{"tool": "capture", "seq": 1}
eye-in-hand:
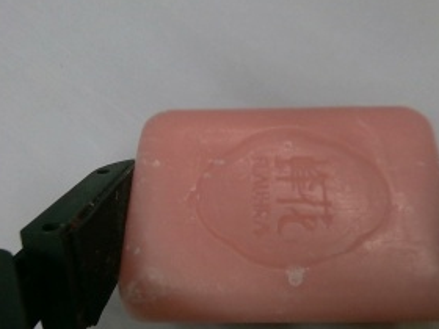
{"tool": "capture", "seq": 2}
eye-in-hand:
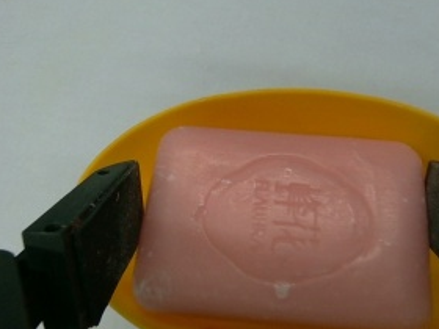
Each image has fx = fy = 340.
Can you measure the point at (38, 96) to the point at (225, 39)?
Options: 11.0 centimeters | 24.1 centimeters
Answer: 11.0 centimeters
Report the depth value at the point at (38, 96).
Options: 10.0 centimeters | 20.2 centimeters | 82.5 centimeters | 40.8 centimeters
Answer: 20.2 centimeters
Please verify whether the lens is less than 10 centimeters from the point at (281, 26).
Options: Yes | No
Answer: No
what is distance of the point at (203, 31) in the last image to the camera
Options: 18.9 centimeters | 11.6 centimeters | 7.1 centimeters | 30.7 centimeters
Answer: 18.9 centimeters
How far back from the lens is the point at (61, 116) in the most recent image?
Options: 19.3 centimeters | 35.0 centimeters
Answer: 19.3 centimeters
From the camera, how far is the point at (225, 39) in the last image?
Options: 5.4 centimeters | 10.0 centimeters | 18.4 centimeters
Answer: 18.4 centimeters
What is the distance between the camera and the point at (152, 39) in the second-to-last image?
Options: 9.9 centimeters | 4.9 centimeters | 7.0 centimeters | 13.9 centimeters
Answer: 13.9 centimeters
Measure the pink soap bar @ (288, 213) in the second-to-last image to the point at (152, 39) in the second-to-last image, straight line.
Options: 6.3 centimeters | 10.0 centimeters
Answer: 10.0 centimeters
